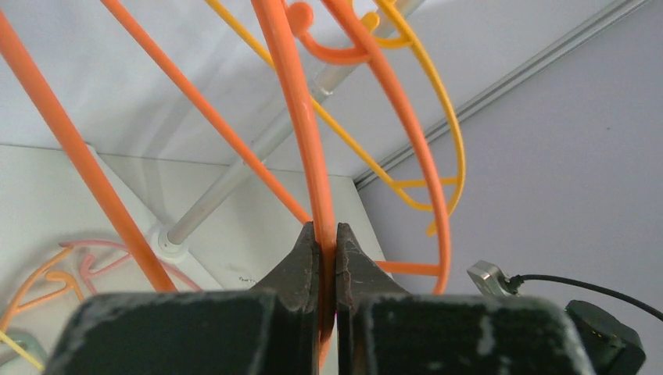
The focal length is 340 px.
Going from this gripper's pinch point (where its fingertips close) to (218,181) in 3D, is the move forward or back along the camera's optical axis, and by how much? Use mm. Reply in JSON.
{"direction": "forward", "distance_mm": 250}

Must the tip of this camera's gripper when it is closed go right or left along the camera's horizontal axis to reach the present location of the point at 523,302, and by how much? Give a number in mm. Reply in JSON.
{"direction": "right", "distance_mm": 21}

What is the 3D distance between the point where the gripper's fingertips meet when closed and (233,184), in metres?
0.27

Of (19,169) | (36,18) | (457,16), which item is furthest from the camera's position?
(457,16)

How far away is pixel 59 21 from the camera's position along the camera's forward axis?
12.46 inches

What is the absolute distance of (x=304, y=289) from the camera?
0.08 m

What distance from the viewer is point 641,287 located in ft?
2.01

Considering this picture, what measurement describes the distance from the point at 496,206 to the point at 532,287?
189mm

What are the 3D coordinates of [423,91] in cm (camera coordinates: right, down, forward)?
(18.5, -20.1, 68.8)

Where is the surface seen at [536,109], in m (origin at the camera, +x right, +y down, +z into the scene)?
(0.445, -0.173, 0.728)

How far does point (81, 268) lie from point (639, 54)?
98.2cm

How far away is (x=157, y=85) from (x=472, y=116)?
0.68m

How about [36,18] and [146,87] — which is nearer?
[36,18]

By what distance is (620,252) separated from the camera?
63.2cm

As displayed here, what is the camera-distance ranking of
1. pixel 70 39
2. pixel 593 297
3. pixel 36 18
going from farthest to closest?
pixel 593 297 > pixel 70 39 > pixel 36 18

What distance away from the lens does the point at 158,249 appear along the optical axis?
47.4 cm

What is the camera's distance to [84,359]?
0.100 ft

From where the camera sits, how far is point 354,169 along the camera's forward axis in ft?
3.08

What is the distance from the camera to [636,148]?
24.61 inches

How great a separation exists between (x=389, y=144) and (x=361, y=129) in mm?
156

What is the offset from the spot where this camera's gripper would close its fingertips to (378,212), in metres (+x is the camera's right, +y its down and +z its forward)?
(0.131, 0.050, 0.821)

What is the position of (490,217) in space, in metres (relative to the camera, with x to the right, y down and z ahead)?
(0.367, 0.067, 0.779)

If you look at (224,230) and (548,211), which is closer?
(224,230)

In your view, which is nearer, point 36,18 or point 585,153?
point 36,18

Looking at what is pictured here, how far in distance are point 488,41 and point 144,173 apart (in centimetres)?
64.8

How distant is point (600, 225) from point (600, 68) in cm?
31.2

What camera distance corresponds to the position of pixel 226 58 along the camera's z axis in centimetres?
42.4
